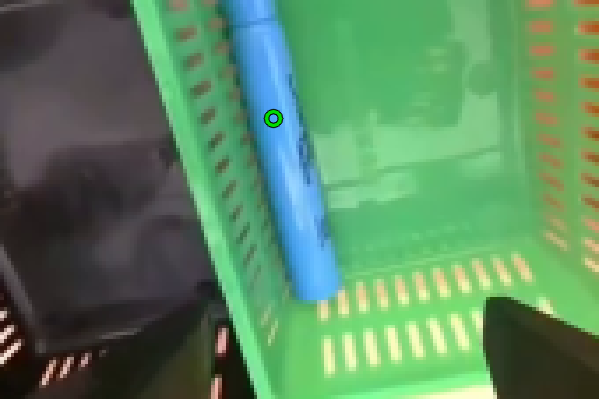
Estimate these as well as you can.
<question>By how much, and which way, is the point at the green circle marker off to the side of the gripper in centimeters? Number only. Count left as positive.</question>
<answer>2.0</answer>
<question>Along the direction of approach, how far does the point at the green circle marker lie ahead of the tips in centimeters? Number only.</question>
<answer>7.9</answer>
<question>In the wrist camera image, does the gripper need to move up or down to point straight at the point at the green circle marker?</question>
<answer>up</answer>
